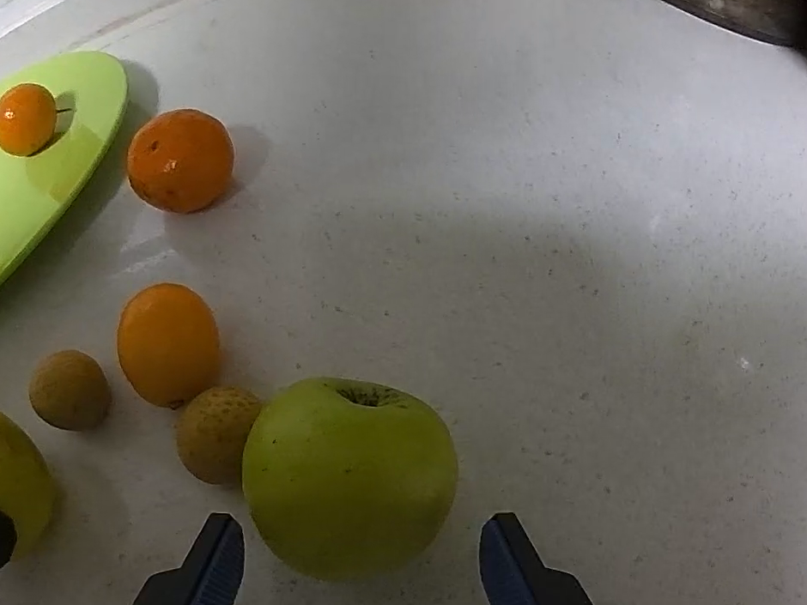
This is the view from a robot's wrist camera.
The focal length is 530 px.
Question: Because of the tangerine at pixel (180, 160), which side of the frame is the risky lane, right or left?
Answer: Left.

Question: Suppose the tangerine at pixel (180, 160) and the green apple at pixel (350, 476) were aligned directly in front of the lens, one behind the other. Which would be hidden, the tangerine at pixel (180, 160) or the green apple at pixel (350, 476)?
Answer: The tangerine.

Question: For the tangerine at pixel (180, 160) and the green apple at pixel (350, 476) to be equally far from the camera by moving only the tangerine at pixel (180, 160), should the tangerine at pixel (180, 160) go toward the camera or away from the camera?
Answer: Toward the camera.

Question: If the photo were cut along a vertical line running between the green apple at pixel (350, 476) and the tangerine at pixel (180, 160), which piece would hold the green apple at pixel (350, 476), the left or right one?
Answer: Right.

